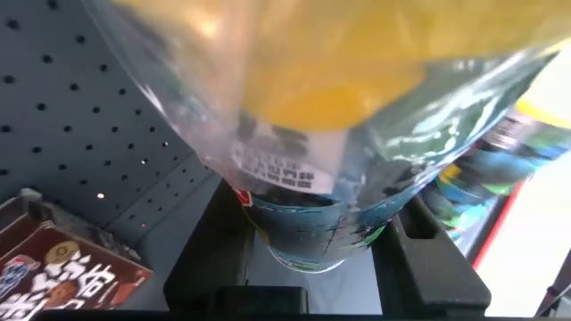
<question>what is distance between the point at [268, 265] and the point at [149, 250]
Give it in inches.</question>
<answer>5.3 inches</answer>
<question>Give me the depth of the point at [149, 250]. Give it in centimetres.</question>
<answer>31.8 centimetres</answer>
